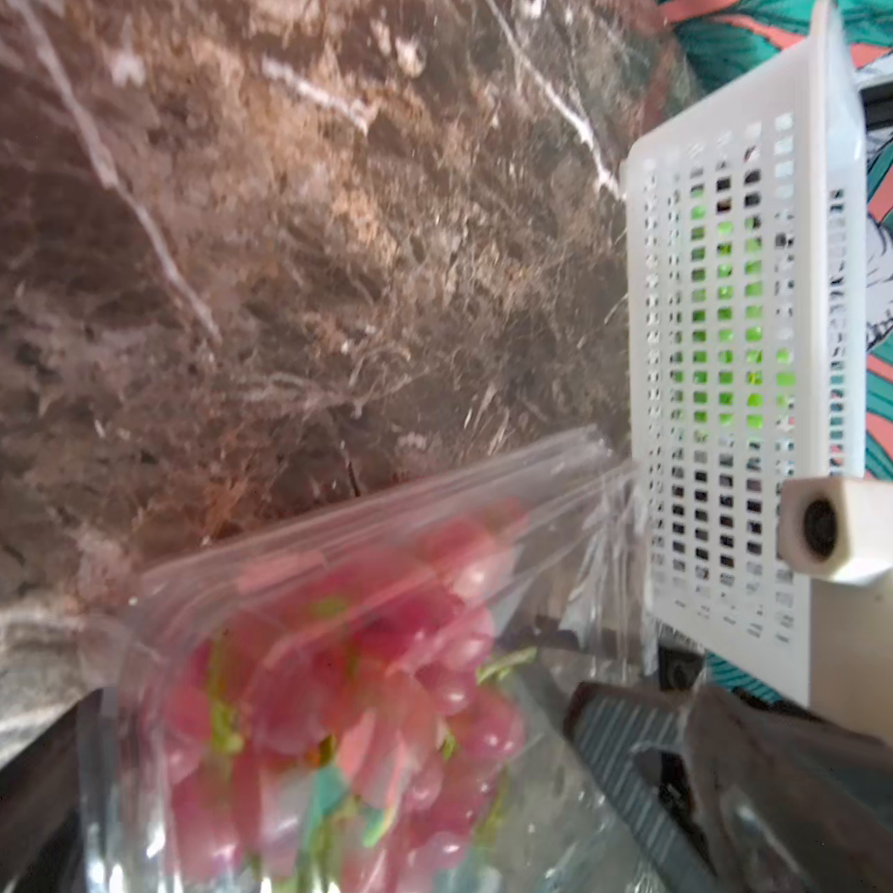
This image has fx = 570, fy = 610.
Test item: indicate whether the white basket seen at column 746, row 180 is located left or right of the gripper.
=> The answer is right.
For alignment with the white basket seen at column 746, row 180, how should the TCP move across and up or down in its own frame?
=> It's 176mm right and 47mm up in the gripper's frame.
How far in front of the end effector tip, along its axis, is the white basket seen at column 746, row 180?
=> 241mm along the approach axis.
